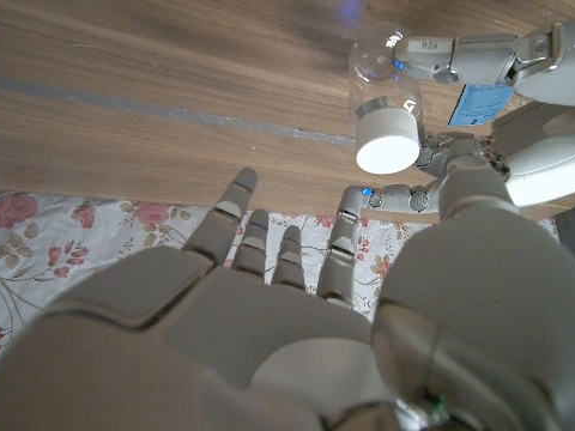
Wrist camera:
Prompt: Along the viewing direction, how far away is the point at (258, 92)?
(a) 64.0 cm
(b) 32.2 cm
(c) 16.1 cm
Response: (b)

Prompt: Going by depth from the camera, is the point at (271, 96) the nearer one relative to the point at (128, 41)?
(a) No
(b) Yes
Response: (a)

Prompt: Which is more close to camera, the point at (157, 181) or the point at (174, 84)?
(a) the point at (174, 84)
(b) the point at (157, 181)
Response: (a)

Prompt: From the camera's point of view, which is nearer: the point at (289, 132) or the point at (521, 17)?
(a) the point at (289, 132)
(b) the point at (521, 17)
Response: (b)

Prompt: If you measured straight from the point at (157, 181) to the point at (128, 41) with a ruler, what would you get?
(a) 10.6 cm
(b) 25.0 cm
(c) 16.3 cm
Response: (b)

